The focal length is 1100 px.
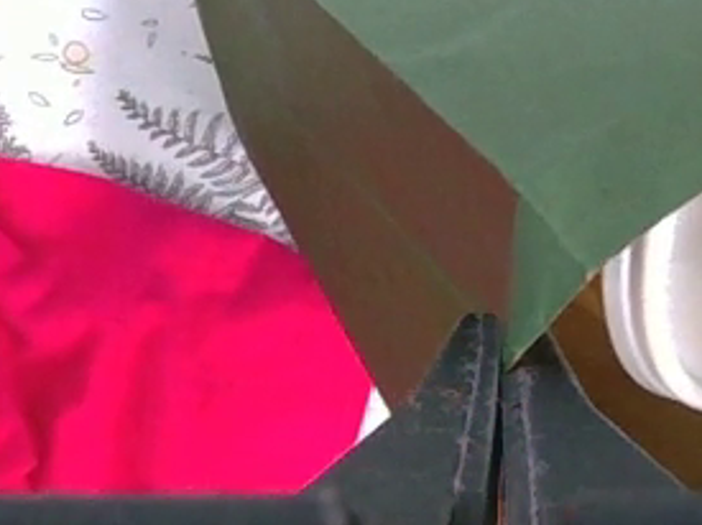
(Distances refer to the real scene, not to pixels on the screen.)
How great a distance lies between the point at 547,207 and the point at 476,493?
0.04 m

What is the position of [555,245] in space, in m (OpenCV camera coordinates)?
(0.021, -0.002, 0.113)

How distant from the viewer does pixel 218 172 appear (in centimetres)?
38.4

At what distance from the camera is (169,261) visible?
1.208 ft

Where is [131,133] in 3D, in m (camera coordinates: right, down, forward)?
(-0.071, -0.044, 0.379)

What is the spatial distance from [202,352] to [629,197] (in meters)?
0.27

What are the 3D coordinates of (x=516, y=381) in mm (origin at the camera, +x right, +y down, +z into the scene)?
(18, 13, 117)

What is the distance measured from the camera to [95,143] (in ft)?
1.24

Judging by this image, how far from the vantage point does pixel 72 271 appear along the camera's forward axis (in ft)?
1.19

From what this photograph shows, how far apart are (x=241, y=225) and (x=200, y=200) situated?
0.02 m

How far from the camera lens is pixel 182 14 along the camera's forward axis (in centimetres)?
38.1

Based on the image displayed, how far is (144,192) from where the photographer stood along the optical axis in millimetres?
381

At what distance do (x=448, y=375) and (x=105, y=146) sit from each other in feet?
0.92

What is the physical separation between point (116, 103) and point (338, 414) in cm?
12.8

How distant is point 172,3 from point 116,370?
0.406 feet

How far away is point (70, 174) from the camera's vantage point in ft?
1.22

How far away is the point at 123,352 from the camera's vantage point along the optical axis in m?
0.36

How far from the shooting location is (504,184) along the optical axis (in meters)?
0.12
